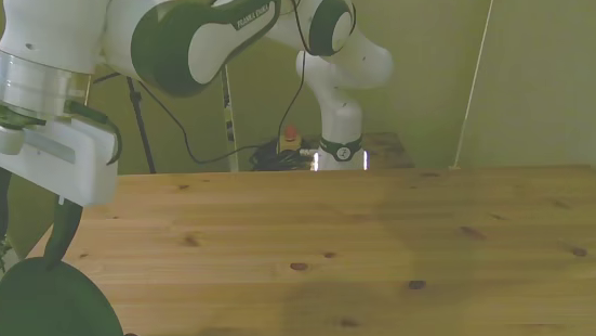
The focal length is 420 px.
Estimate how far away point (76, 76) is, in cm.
41.3
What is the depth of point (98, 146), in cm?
40.8
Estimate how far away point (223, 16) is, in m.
0.455
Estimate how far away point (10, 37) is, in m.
0.387
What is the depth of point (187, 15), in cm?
41.3
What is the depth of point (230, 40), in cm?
47.7
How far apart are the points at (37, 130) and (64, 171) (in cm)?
5.4
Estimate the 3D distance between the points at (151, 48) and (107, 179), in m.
0.137
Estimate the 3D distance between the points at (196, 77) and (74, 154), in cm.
14.4
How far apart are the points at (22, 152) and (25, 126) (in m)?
0.027
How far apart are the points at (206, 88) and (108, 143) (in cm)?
12.2
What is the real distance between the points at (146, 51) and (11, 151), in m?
0.180
